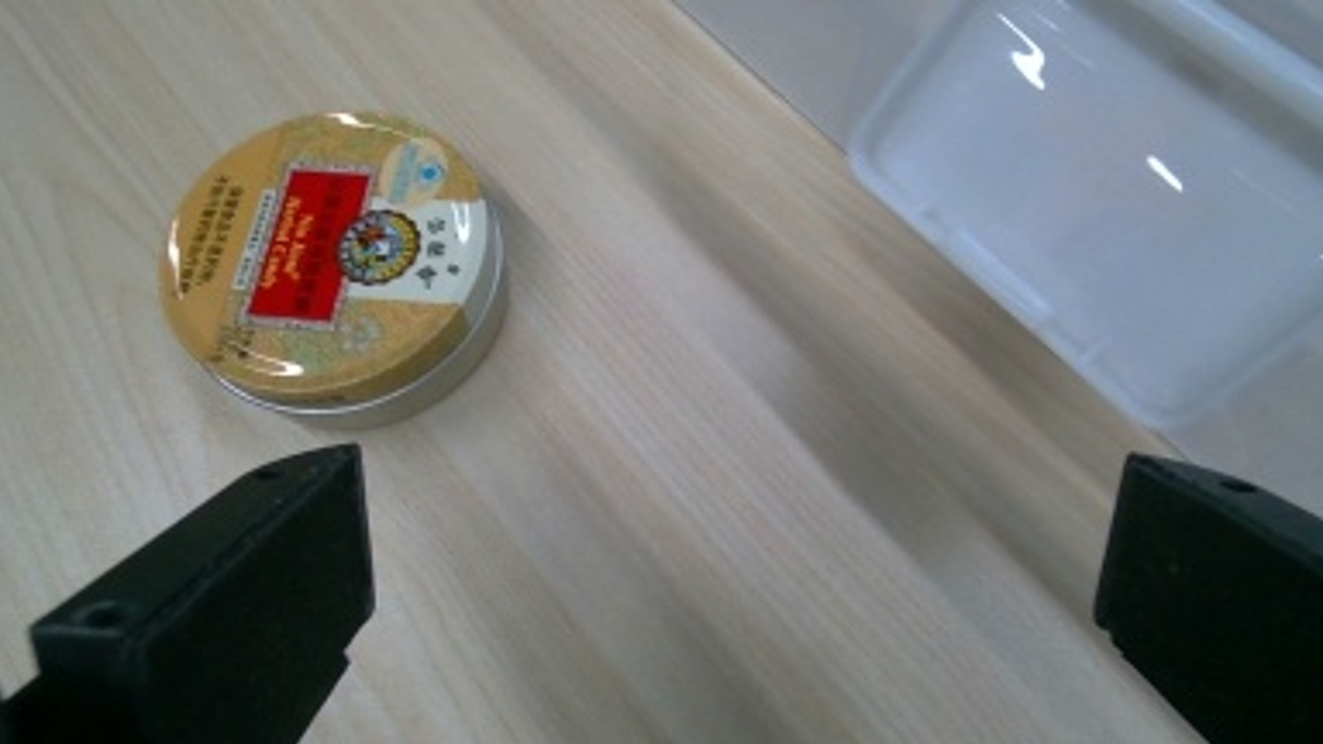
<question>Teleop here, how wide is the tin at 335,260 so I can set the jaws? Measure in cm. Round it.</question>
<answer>7 cm.</answer>
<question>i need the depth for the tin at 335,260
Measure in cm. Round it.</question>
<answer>16 cm.</answer>
